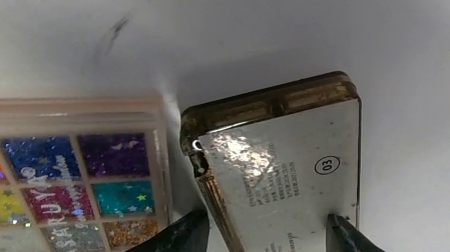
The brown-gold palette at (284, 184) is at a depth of thirteen centimetres.
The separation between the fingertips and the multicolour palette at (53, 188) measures seven centimetres.
